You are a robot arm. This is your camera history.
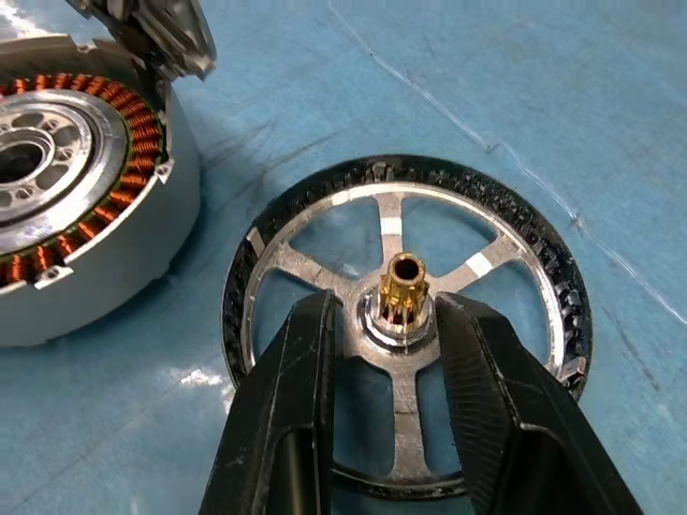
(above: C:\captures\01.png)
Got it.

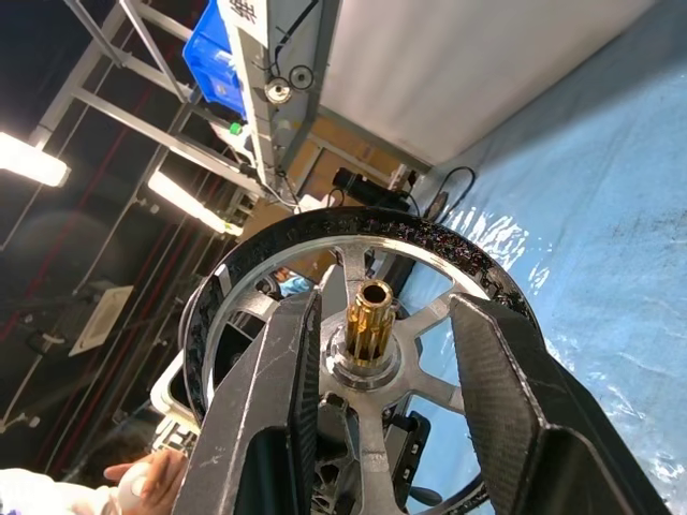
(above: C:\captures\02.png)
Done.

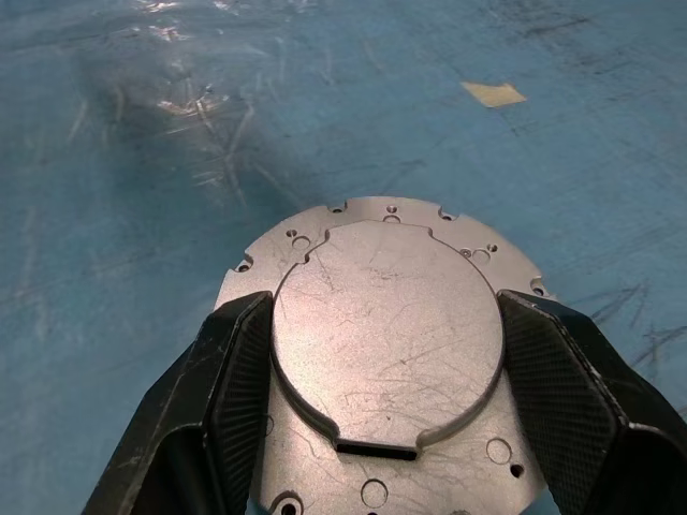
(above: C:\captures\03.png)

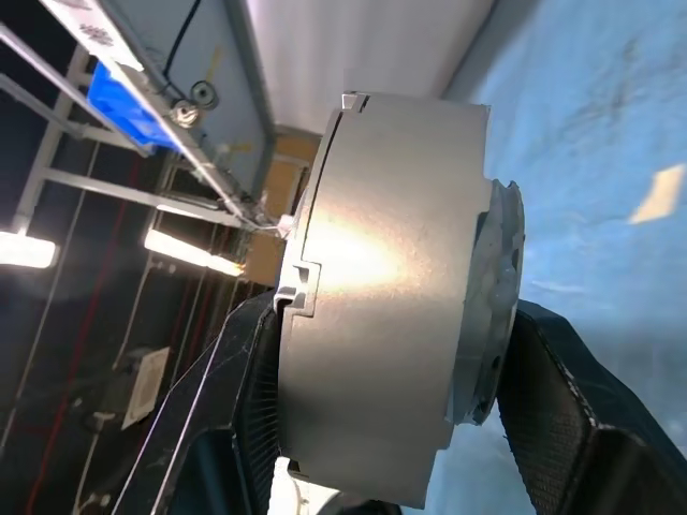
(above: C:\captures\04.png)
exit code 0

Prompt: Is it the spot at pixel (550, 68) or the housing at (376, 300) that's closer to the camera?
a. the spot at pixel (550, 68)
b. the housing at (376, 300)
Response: b.

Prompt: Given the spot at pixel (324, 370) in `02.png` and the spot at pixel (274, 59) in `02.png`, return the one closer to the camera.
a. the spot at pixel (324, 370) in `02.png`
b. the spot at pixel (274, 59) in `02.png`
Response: a.

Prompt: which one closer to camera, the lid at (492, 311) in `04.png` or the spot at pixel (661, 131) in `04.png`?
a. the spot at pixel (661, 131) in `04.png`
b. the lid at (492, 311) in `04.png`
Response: b.

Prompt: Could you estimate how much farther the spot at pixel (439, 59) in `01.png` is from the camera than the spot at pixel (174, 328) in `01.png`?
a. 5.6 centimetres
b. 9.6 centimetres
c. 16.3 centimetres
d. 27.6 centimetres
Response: a.

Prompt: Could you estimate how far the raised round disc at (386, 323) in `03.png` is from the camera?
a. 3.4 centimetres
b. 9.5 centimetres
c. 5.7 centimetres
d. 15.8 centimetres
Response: b.

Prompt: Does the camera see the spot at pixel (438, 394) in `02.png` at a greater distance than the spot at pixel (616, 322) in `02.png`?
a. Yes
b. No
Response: b.

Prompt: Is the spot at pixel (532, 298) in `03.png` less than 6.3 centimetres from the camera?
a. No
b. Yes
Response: a.

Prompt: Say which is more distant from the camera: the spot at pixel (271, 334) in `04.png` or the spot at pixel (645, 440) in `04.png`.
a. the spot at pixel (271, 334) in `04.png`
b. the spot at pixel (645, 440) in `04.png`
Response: a.

